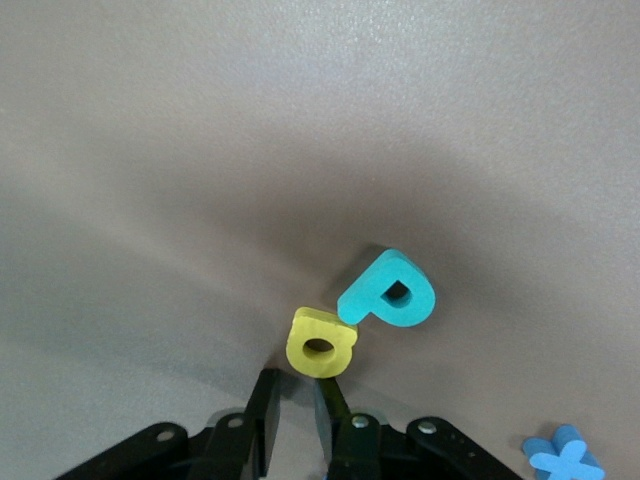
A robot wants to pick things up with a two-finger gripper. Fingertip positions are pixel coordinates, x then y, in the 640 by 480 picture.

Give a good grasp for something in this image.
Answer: [[297, 378], [431, 235]]

